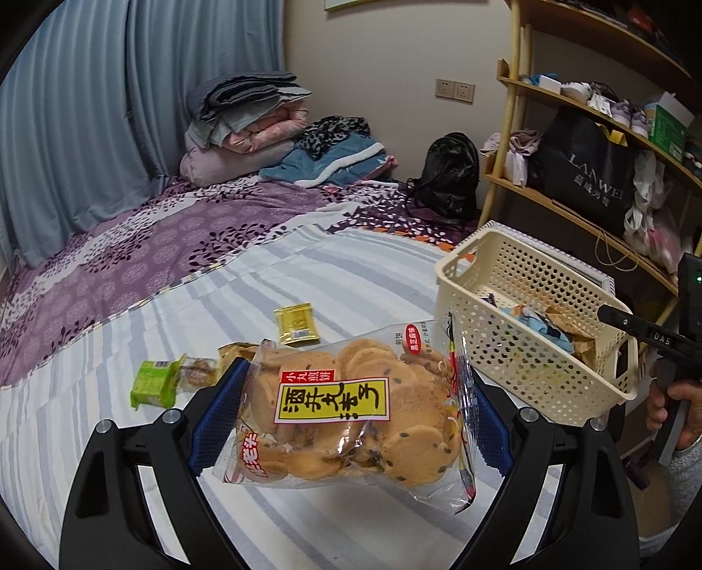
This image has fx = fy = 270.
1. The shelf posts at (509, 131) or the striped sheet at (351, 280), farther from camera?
the shelf posts
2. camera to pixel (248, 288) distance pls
roughly 45.8 cm
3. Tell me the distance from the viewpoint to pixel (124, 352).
roughly 32.5 cm
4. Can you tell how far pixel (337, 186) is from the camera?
roughly 105.6 cm
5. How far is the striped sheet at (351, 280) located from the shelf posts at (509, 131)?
roughly 62.0 cm
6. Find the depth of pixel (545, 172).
roughly 56.8 cm
